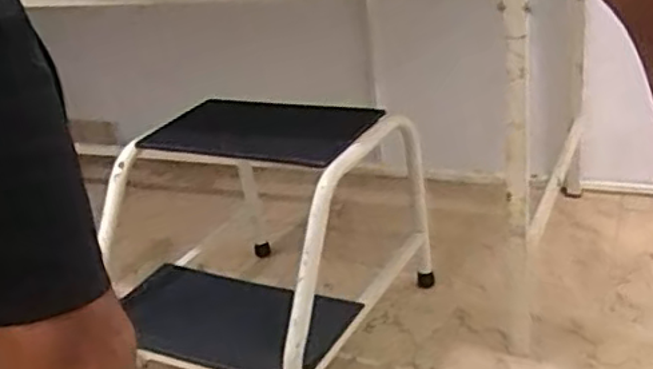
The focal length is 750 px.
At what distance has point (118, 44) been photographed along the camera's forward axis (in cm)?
168.8

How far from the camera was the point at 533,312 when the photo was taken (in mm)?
1268

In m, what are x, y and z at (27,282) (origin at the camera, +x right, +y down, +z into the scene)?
(-0.213, 0.070, 0.539)

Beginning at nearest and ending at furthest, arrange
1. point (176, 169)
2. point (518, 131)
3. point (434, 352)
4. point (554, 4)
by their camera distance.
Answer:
point (518, 131) < point (434, 352) < point (554, 4) < point (176, 169)

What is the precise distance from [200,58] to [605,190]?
3.212ft

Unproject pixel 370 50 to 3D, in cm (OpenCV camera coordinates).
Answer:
(9.9, -30.1, 169.0)

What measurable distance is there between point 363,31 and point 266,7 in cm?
24.2

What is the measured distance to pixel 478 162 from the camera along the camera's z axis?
1560 mm

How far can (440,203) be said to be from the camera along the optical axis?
152.1 centimetres

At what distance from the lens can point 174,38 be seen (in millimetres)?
1747

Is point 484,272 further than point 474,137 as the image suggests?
No

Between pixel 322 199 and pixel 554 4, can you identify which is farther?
pixel 554 4

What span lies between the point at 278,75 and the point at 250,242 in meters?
0.419

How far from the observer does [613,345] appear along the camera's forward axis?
3.972 ft

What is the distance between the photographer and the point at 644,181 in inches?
64.44

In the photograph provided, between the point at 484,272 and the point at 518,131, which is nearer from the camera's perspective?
the point at 518,131

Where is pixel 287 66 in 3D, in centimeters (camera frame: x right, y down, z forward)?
(-9.0, -27.6, 176.8)

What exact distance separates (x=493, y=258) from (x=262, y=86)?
70.8 centimetres

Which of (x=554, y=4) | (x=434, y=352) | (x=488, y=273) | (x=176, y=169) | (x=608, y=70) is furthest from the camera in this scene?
(x=176, y=169)

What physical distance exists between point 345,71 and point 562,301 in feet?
2.361

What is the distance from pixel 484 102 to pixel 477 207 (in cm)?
23.5

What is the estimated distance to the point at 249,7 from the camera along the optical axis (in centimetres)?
176.4

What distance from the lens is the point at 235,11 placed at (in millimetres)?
1776
